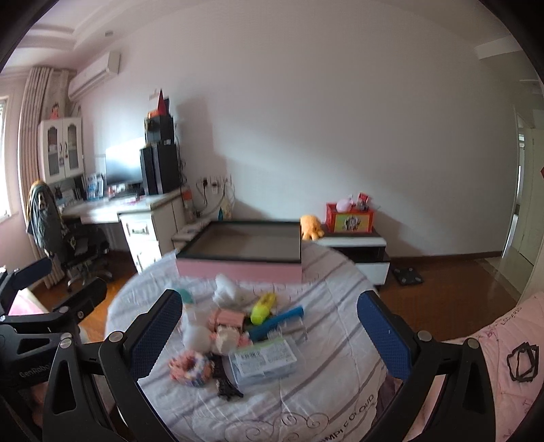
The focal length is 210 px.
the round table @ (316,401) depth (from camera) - 18.7 cm
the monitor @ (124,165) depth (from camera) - 141.9 cm
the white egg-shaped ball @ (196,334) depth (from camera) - 25.7 cm
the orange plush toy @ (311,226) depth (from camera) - 132.3 cm
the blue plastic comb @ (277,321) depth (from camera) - 30.2 cm
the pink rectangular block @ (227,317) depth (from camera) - 28.9 cm
